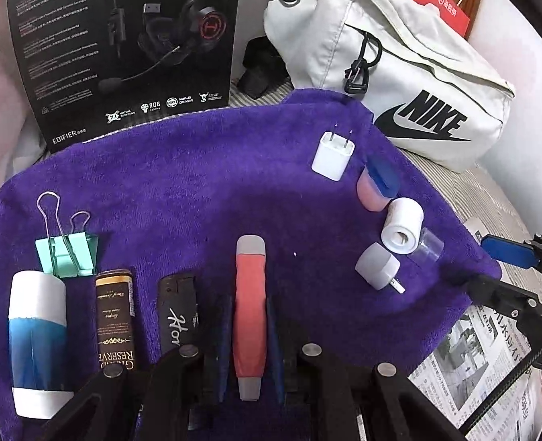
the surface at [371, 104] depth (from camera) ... 0.220 m
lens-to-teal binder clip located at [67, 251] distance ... 0.106 m
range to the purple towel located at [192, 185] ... 0.169 m
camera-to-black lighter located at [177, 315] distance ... 0.104 m
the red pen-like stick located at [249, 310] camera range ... 0.112 m
